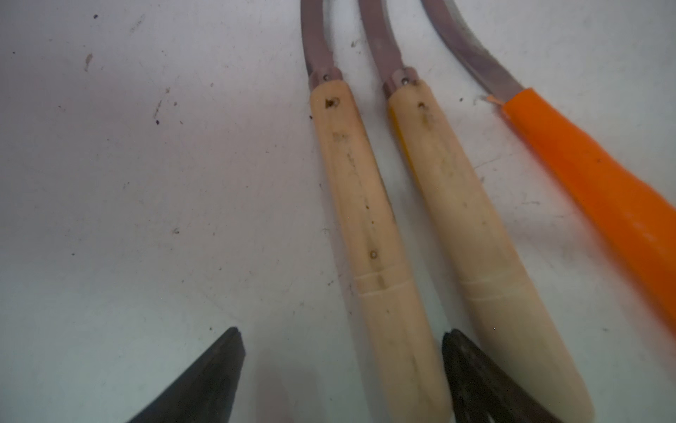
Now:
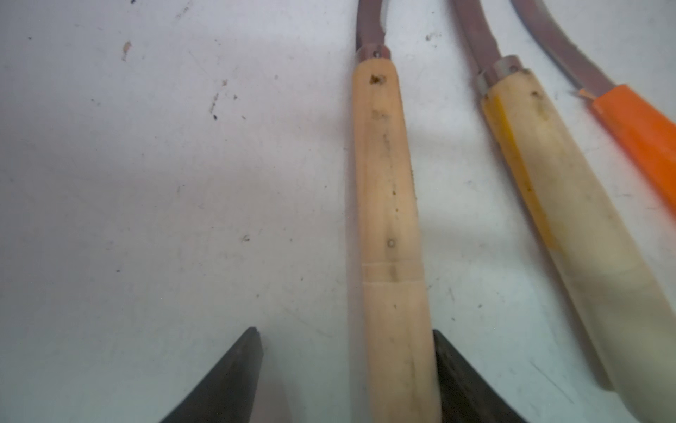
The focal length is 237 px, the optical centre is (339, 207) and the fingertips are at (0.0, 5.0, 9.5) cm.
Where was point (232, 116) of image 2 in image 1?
[172, 121]
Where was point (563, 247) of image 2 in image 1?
[450, 253]
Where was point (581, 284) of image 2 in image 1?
[466, 288]
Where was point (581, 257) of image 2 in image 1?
[458, 262]
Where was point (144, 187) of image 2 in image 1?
[97, 183]
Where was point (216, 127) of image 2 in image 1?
[158, 131]
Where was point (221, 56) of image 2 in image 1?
[166, 66]
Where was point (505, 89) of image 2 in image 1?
[396, 101]
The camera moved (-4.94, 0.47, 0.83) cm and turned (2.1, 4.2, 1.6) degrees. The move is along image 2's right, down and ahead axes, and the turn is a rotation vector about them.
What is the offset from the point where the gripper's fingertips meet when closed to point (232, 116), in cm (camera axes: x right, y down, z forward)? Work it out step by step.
Match in image 1: (172, 121)
Lens distortion: small
Without the rotation = (172, 121) rotated by (-2.1, -4.2, -1.6) degrees = (145, 131)
Shift in x = 145 - 232 = -87 px
Pixels from centre = 145 - 339 = -194 px
Depth = (focal length * move right - pixels from centre * move ahead) / shift = (237 * (-4.94) - (-194) * 0.83) / (-87) = (-1170.78 - (-161.02)) / (-87) = -1009.76 / (-87) = 11.6 cm
Right of the camera ~ -5.2 cm
Down from the camera ~ -4.2 cm
From the fingertips = (right, down, depth) - fingertips = (-5.2, -4.2, 11.6) - (0.0, 5.0, 9.5) = (-5.2, -9.2, 2.1) cm
Between the fingers? no
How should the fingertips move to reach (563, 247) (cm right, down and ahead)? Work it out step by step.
Match in image 1: (450, 253)
Lens distortion: small
Without the rotation = (450, 253) rotated by (-2.1, -4.2, -1.6) degrees = (432, 258)
Shift in x = 432 - 563 = -131 px
Pixels from centre = 432 - 339 = 93 px
Depth = (focal length * move right - pixels from centre * move ahead) / shift = (237 * (-4.94) - 93 * 0.83) / (-131) = (-1170.78 - 77.19) / (-131) = -1247.97 / (-131) = 9.5 cm
Right of the camera = (x - centre x) * depth / focal length = (563 - 339) * 9.5 / 237 = 9.0 cm
Down from the camera = (y - centre y) * depth / focal length = (247 - 207) * 9.5 / 237 = 1.6 cm
From the fingertips = (right, down, depth) - fingertips = (9.0, 1.6, 9.5) - (0.0, 5.0, 9.5) = (9.0, -3.4, 0.0) cm
Between the fingers? no
